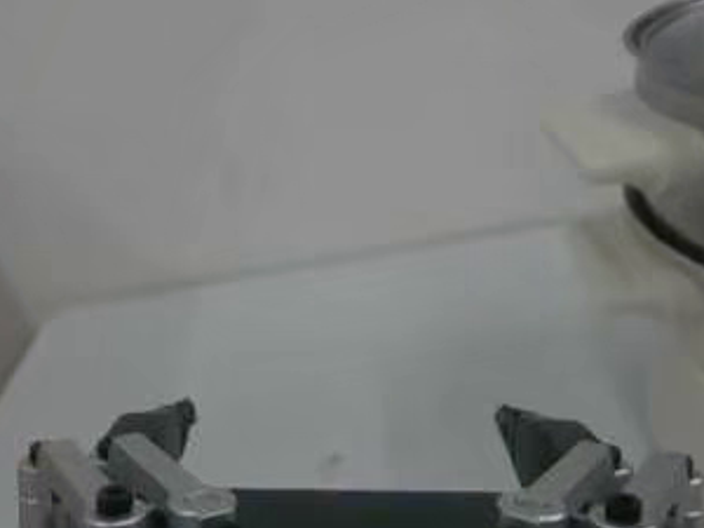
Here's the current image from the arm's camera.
Input: How far is point (78, 294) from where the picture was taken, in m? Roughly is fine.
Output: Around 0.69 m
Input: Tell which is farther away: point (120, 48) or point (5, 371).
Output: Point (5, 371)
Input: Checking: how far is point (231, 303) from point (78, 294), in m? Roughly is fine.
Output: Around 0.15 m
Input: What's the range from the camera to point (76, 191), in m? Roughly is fine.
Output: Around 0.65 m
